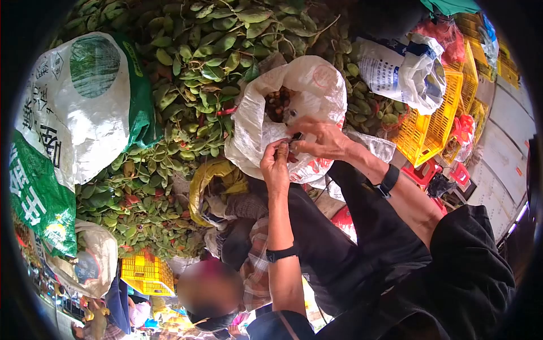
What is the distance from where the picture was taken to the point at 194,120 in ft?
1.914

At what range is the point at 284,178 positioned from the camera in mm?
354

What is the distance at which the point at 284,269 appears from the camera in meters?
0.315

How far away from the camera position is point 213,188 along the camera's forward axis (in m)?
0.883

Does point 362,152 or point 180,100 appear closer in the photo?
point 362,152

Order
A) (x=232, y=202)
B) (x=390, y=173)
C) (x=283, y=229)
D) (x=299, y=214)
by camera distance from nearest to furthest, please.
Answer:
(x=390, y=173), (x=283, y=229), (x=299, y=214), (x=232, y=202)

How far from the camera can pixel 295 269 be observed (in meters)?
0.327

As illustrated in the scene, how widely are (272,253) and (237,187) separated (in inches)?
21.34

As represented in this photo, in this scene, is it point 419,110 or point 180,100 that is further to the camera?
point 180,100

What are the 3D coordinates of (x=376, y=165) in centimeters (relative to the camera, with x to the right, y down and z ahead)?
(18.1, -2.3, 27.8)

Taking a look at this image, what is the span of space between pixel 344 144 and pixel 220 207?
2.156 ft

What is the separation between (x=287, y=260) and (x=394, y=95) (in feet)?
2.141

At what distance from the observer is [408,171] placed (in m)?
1.342

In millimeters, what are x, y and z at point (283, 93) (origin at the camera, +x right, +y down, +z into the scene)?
(24, -297, 563)

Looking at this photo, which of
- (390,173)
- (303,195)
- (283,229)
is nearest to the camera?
(390,173)

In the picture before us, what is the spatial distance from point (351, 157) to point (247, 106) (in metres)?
0.278

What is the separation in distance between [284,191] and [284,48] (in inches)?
18.13

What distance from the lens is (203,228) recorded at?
1.154 metres

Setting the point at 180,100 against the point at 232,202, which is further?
the point at 232,202

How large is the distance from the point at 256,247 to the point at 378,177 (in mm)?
465

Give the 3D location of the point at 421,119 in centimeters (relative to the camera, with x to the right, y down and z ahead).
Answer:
(73.2, -29.6, 60.8)

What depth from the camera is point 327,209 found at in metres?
1.394

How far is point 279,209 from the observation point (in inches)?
13.69
